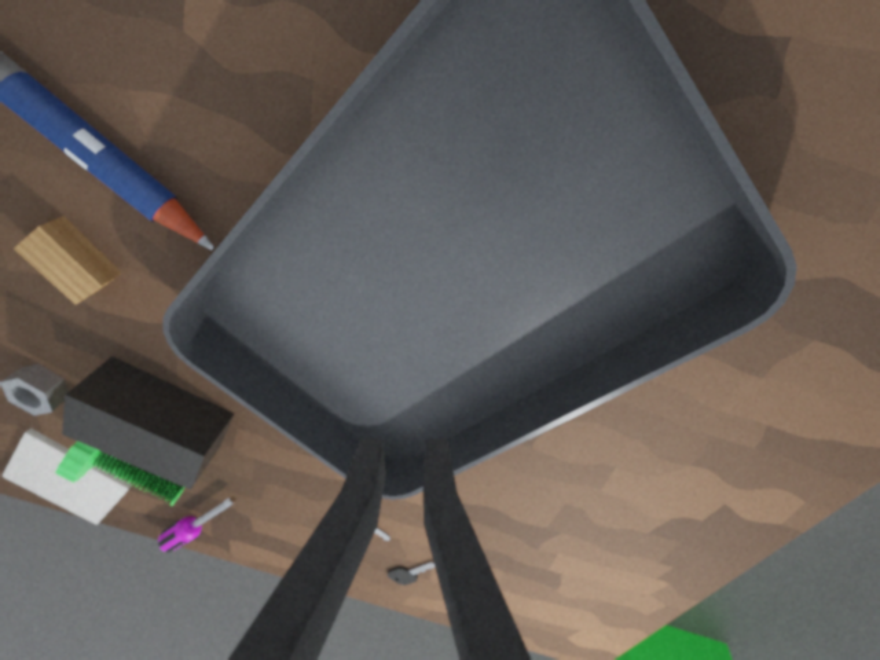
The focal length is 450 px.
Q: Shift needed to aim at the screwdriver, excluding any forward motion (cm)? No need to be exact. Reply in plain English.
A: It needs 22 centimeters to the left and 26 centimeters down.
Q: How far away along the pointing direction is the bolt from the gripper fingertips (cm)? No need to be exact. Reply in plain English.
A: About 14 centimeters along the axis.
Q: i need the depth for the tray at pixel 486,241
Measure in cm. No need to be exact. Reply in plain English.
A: It's roughly 22 centimeters from the lens.
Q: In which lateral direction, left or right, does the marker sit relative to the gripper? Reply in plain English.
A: Left, I think.
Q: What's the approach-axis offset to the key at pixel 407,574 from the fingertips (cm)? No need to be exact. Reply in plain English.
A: Something like 16 centimeters.
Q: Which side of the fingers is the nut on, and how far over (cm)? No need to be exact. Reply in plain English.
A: It comes to 27 centimeters to the left.
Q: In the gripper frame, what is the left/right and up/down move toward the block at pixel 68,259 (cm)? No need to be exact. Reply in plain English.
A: The offset is 20 centimeters to the left and 0 centimeters up.
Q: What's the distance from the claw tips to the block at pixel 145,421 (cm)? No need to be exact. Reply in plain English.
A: The block at pixel 145,421 is 25 centimeters away.
